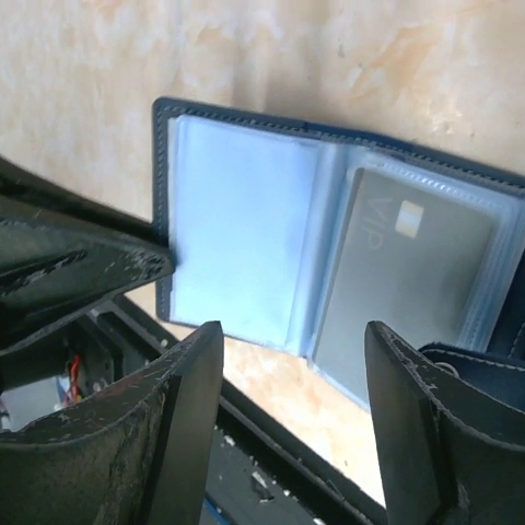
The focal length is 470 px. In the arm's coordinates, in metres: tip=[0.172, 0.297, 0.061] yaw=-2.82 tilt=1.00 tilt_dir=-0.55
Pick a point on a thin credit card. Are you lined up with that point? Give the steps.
Thin credit card: at (417, 240)
Spot straight below the gripper: (369, 308)
Error right in the picture ~ 0.020 m
Error up in the picture ~ 0.027 m
Picture right, in the arm's axes = (cos(yaw), sin(yaw)) = (cos(-2.82), sin(-2.82)) = (-0.949, -0.316)
Picture up, in the arm's axes = (-sin(yaw), cos(yaw)) = (0.316, -0.949)
Move = error right * picture right + error up * picture up = 0.020 * (-0.949, -0.316) + 0.027 * (0.316, -0.949) = (-0.010, -0.032) m
Target = tip + move = (0.172, 0.297) + (-0.010, -0.032) = (0.162, 0.265) m
Length of the move = sqrt((-0.010)**2 + (-0.032)**2) = 0.034 m
Lined up (within 0.02 m)? 0.034 >= 0.02, so no
